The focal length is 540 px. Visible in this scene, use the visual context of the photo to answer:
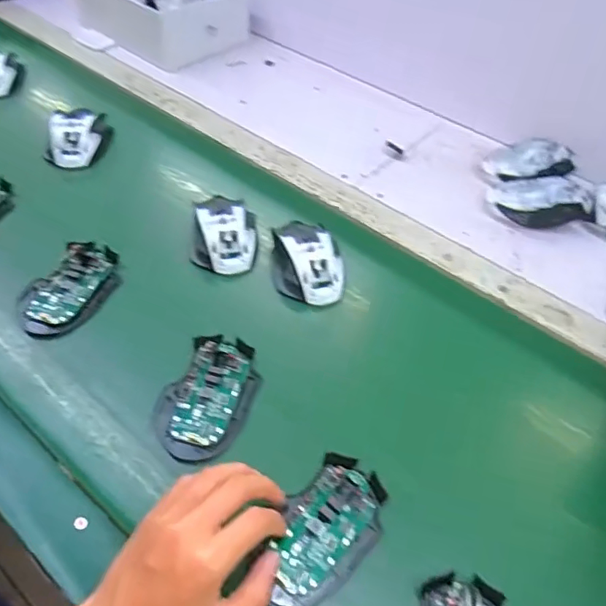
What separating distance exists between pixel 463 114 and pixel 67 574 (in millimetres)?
1492

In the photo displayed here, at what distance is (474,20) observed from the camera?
1.439 m

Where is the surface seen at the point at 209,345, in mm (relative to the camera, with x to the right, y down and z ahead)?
(-84, 38, 485)

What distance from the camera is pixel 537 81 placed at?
4.695 feet

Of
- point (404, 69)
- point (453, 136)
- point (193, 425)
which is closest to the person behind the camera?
point (193, 425)

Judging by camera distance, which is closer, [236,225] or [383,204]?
[236,225]

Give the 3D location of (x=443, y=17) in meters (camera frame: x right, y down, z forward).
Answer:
(0.381, -0.775, 1.465)

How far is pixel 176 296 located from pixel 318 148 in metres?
0.319

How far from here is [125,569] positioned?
33.4cm

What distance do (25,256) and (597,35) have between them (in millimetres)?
1414

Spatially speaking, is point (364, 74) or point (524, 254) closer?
point (524, 254)

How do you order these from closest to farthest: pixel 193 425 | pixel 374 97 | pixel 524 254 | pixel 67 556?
pixel 67 556, pixel 193 425, pixel 524 254, pixel 374 97

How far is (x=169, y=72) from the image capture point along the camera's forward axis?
861 mm

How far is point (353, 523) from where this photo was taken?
397 mm

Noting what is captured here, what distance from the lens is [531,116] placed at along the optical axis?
1.464m

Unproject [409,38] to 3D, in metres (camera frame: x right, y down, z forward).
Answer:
(0.294, -0.732, 1.494)

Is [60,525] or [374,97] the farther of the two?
[374,97]

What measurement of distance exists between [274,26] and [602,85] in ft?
2.810

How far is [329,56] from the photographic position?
1522mm

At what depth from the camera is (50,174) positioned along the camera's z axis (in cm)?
65.1

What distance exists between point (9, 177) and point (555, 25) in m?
1.353

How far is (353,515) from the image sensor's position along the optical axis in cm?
40.1

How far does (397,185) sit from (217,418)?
40.1cm
